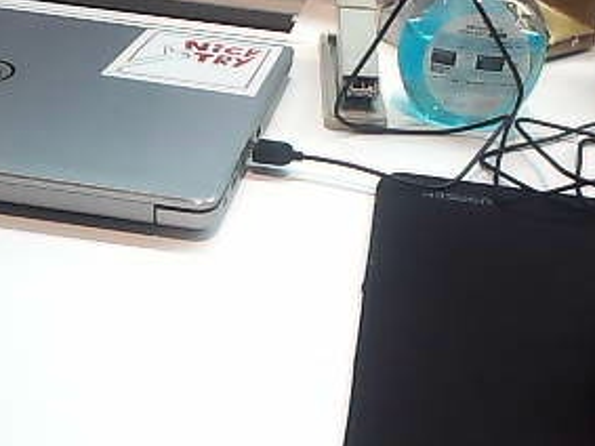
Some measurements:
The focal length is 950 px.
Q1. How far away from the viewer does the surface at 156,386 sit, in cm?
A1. 35.3 cm

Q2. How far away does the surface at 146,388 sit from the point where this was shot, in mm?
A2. 351 mm

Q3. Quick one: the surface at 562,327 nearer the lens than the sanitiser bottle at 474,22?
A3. Yes

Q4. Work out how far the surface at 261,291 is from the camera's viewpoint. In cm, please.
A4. 41.3 cm

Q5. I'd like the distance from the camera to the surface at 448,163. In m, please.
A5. 0.541 m

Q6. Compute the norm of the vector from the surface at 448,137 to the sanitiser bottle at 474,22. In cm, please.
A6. 6.9 cm

